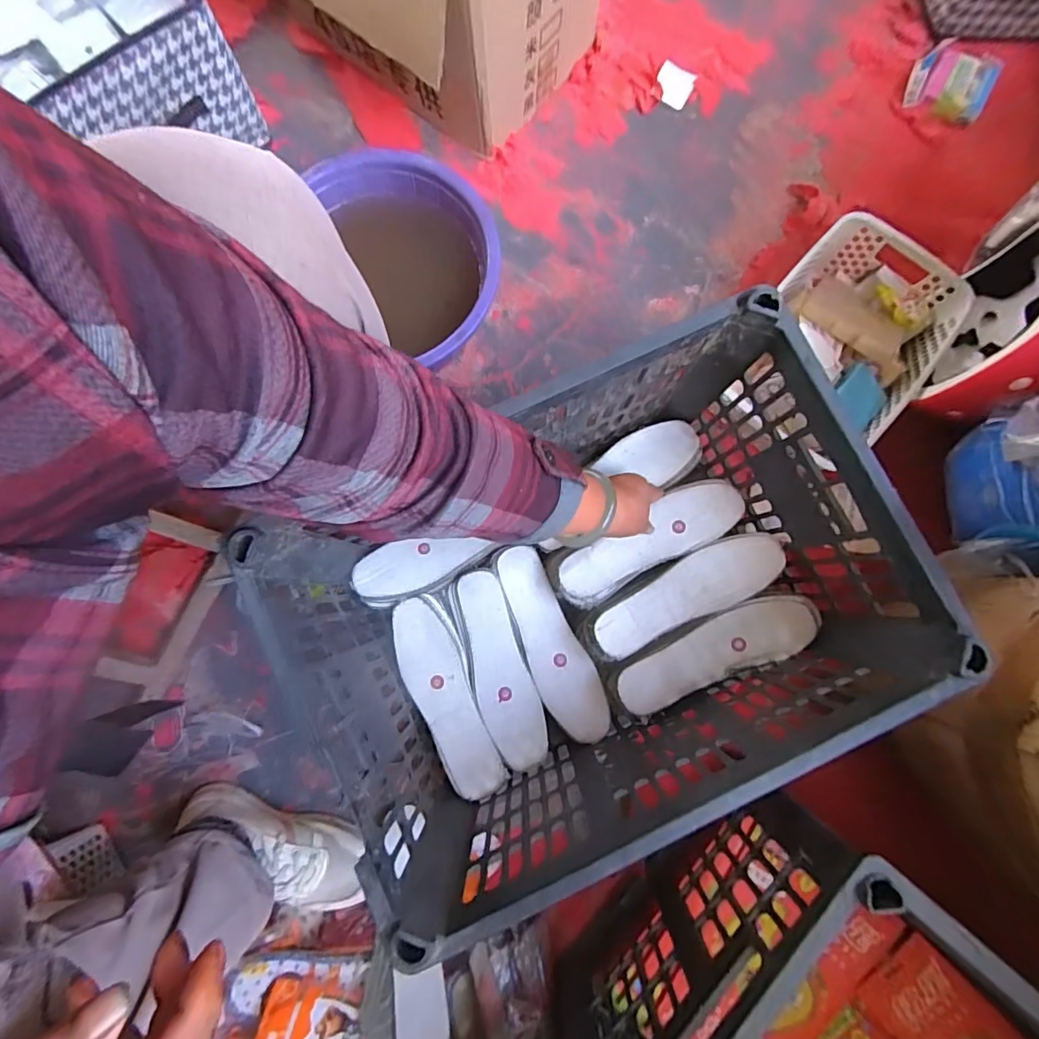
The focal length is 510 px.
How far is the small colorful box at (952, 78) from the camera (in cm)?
73.8
